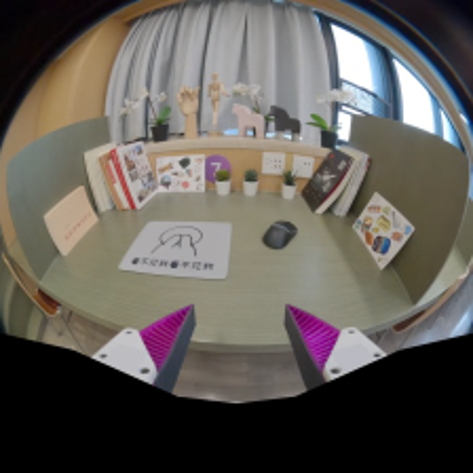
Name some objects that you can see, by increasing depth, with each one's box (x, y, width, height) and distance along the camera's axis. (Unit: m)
- book: [353, 192, 63, 76], 0.404 m
- white mouse pad: [118, 222, 114, 57], 0.424 m
- black computer mouse: [262, 222, 36, 27], 0.435 m
- white orchid plant: [306, 89, 51, 44], 0.478 m
- book: [99, 152, 26, 59], 0.497 m
- book: [302, 150, 53, 63], 0.558 m
- book: [329, 146, 41, 69], 0.561 m
- wooden hand model: [177, 87, 24, 52], 0.563 m
- book: [84, 144, 32, 69], 0.565 m
- book: [116, 141, 42, 68], 0.601 m
- black horse figurine: [270, 106, 30, 29], 0.624 m
- wooden mannequin figure: [207, 74, 23, 61], 0.625 m
- white orchid plant: [120, 87, 51, 38], 0.628 m
- pink horse figurine: [232, 103, 32, 36], 0.631 m
- small potted plant: [281, 171, 15, 30], 0.644 m
- small potted plant: [215, 169, 15, 27], 0.666 m
- small potted plant: [243, 169, 15, 27], 0.671 m
- book: [156, 154, 49, 38], 0.686 m

